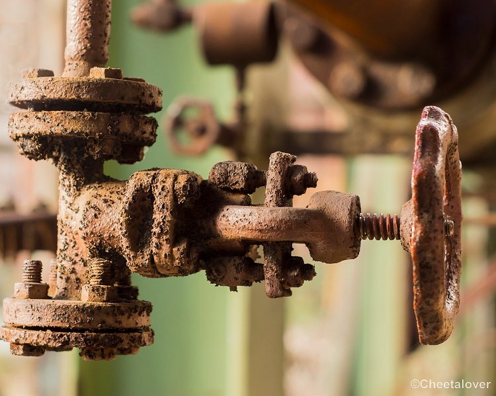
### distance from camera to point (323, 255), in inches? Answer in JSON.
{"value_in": 32.7}

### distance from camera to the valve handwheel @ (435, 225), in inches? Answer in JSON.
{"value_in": 29.3}

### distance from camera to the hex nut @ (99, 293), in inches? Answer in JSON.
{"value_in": 33.8}

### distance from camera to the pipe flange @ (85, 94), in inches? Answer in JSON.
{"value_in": 33.4}

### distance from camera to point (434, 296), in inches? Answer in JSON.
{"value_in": 29.5}

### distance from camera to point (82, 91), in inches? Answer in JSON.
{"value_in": 33.4}

